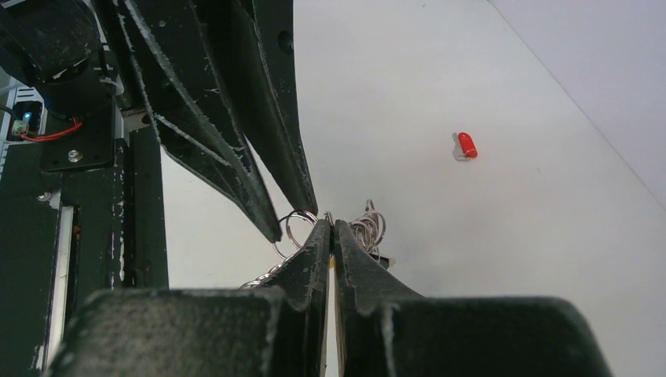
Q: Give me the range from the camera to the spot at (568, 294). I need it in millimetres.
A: 409
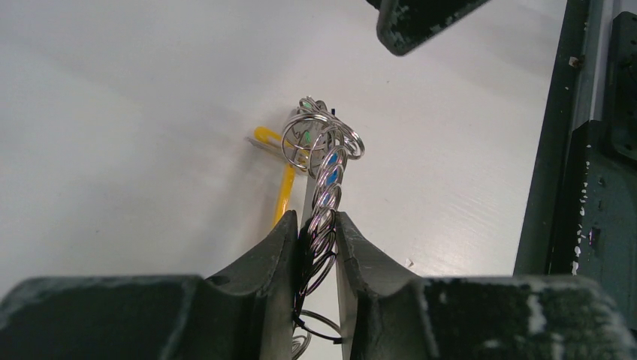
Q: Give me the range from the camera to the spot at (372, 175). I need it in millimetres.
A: 239
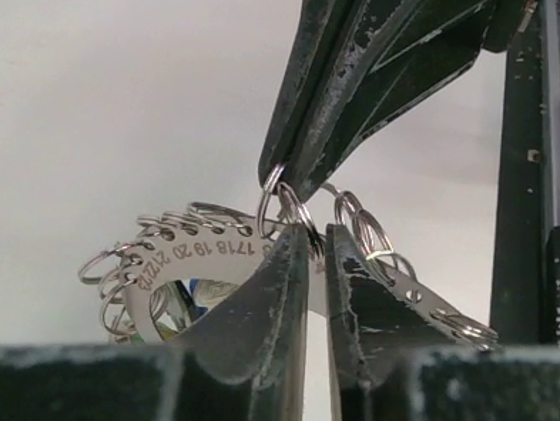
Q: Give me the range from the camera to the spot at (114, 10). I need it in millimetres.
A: 631
